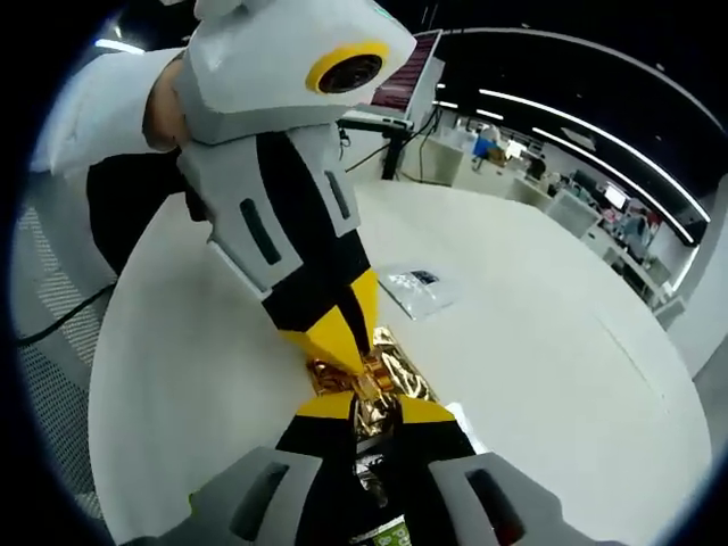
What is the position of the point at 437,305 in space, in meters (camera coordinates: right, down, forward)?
(0.050, 0.019, 0.200)

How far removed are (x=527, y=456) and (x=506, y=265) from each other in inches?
9.73

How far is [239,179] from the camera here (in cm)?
7.0

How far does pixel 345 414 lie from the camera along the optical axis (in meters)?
0.083

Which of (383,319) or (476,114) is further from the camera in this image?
(476,114)

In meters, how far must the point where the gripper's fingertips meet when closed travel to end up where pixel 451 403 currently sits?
0.038

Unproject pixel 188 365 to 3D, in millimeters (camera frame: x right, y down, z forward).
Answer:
(-117, 51, 107)

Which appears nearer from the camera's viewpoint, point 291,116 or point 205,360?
point 291,116

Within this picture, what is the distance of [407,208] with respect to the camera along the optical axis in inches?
14.24

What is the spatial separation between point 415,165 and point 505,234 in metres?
3.306

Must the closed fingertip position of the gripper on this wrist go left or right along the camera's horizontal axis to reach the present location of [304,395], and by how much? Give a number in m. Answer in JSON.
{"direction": "left", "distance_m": 0.052}

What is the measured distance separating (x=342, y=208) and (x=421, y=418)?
0.103 meters

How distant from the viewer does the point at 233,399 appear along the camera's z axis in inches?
4.04

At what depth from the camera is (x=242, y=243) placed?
0.072 meters

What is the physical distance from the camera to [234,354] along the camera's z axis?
12.4cm

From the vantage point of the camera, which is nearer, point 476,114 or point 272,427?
point 272,427

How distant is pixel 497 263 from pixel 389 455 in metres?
0.271

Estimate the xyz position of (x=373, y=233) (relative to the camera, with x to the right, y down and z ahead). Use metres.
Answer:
(-0.006, -0.058, 0.274)

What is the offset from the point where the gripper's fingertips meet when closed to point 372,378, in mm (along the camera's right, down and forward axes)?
(-15, 1, 7)

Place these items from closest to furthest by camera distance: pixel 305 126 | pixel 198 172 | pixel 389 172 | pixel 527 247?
pixel 198 172 → pixel 305 126 → pixel 527 247 → pixel 389 172

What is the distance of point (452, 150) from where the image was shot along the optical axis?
275.5cm

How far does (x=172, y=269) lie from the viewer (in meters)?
0.160

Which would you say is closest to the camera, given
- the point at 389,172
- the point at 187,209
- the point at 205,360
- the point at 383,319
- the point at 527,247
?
the point at 205,360

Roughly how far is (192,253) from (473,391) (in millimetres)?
270

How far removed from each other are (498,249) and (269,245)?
334mm

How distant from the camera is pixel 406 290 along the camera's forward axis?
0.206 m

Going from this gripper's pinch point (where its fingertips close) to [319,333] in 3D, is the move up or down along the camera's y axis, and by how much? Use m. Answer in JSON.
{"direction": "up", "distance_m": 0.035}
